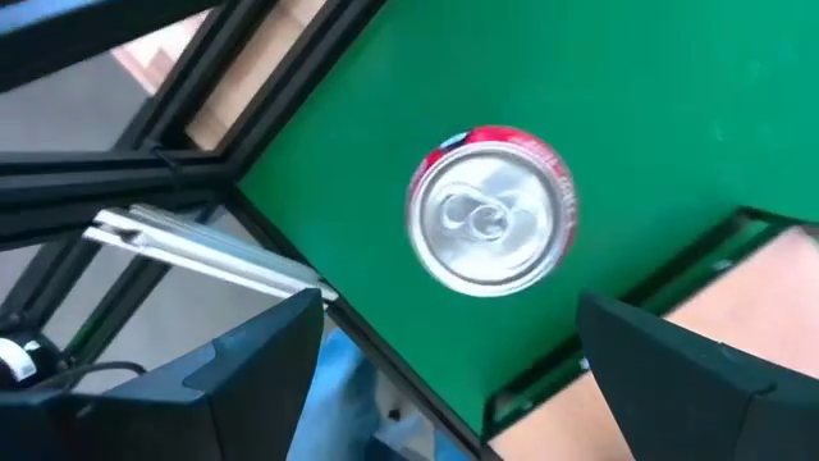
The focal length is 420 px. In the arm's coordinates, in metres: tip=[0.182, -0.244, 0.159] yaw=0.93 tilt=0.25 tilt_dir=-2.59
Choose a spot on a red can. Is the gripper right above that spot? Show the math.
Red can: at (493, 211)
Spot straight below the gripper: (468, 258)
Gap right in the image ≈ 0.008 m
Gap up in the image ≈ 0.017 m
Image right, in the arm's axes = (cos(yaw), sin(yaw)) = (cos(0.93), sin(0.93)) = (0.598, 0.802)
Image up, in the arm's axes = (-sin(yaw), cos(yaw)) = (-0.802, 0.598)
Move = gap right * image right + gap up * image up = 0.008 * (0.598, 0.802) + 0.017 * (-0.802, 0.598) = (-0.009, 0.017) m
Goal = tip + move = (0.182, -0.244) + (-0.009, 0.017) = (0.173, -0.227) m
Distance to move = sqrt((-0.009)^2 + 0.017^2) = 0.019 m
Lined up (within 0.02 m)? 0.019 < 0.02, so yes
